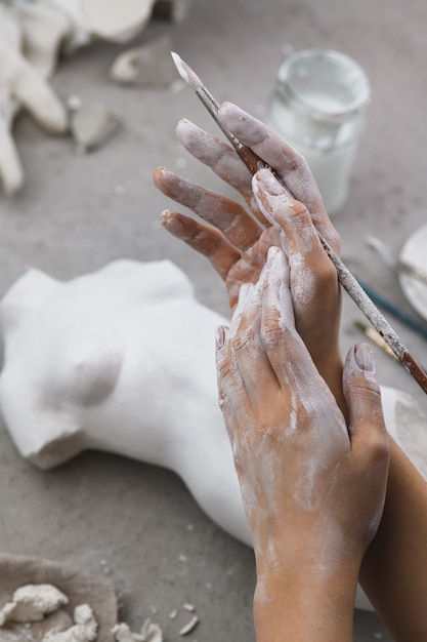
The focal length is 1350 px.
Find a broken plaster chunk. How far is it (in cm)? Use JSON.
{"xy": [145, 65], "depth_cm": 96.2}
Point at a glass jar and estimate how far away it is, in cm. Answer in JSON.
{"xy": [321, 115], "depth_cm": 83.2}
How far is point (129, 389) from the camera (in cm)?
70.8
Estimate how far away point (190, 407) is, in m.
0.701
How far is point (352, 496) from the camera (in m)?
0.572
